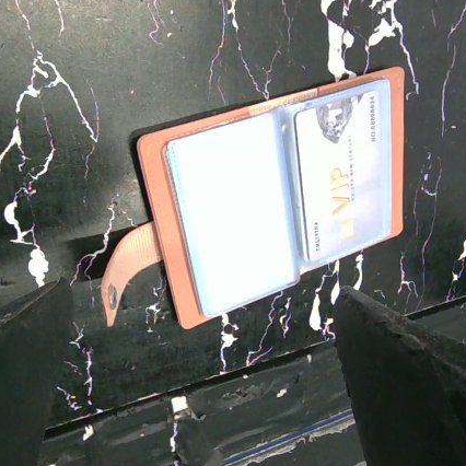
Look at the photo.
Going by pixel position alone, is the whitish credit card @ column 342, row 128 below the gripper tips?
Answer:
no
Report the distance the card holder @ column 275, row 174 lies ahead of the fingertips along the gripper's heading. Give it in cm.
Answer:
9.7
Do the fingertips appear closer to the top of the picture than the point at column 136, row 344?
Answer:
yes
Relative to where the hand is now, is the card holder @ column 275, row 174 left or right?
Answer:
right
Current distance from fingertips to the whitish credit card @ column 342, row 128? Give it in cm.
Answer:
14.5
